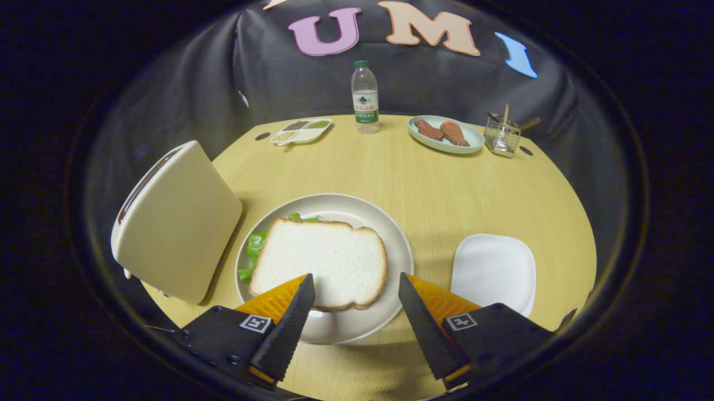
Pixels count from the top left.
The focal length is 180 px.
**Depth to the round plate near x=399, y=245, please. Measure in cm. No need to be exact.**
Close to 20 cm.

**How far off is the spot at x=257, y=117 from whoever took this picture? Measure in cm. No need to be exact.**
Close to 70 cm.

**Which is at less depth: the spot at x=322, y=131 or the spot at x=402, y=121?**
the spot at x=322, y=131

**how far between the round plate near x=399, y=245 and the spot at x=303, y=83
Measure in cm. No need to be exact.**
85 cm or so.

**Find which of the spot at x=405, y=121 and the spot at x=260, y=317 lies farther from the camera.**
The spot at x=405, y=121 is more distant.

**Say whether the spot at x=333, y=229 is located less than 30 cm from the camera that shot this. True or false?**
True.

